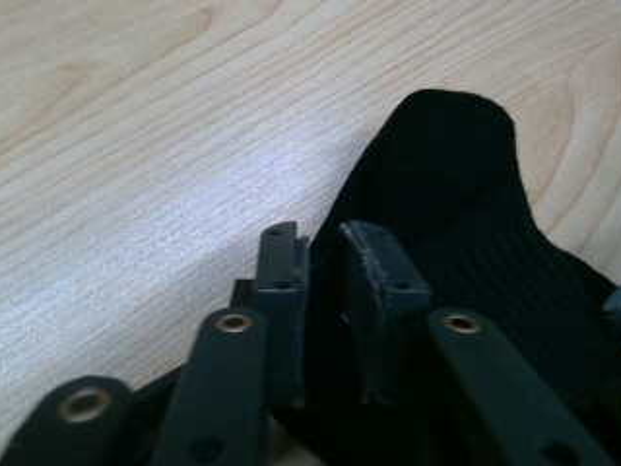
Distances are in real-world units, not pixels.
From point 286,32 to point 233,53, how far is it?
2.2 cm

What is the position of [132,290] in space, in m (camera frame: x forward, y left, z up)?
(0.104, 0.045, -0.015)

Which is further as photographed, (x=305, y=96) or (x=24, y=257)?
(x=305, y=96)

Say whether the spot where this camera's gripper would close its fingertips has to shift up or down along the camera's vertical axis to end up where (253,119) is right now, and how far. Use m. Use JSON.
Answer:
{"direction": "up", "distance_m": 0.043}

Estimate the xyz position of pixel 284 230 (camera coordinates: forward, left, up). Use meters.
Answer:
(0.094, 0.006, 0.001)

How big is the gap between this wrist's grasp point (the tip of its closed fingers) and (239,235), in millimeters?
23

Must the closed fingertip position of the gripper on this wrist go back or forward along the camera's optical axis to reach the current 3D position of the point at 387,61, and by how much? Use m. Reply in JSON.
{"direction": "forward", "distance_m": 0.042}

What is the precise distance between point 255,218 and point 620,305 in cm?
8.9

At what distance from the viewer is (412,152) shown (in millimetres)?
115

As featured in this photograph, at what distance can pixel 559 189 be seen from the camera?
0.150 metres

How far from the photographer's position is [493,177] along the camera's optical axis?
12.1 cm

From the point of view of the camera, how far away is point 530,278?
10.5 centimetres

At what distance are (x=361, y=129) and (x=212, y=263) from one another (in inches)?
2.64

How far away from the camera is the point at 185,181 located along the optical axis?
0.389 ft

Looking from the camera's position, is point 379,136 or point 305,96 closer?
point 379,136

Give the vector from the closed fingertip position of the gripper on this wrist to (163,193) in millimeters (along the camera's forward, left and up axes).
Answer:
(2, 43, 19)

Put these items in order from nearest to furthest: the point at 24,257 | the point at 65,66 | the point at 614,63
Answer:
the point at 24,257
the point at 65,66
the point at 614,63

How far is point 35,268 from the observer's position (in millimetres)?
100

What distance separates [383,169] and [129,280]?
0.237ft

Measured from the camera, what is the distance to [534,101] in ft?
0.538

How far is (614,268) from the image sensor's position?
14.1 cm

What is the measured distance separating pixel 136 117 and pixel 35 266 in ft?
0.169

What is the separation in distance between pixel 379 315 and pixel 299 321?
0.014 metres

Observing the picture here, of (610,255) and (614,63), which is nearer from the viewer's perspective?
(610,255)

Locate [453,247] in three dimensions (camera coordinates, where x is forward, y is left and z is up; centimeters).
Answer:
(10.9, -3.6, -0.4)

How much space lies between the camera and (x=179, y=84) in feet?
0.430

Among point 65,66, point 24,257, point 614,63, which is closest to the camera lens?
point 24,257
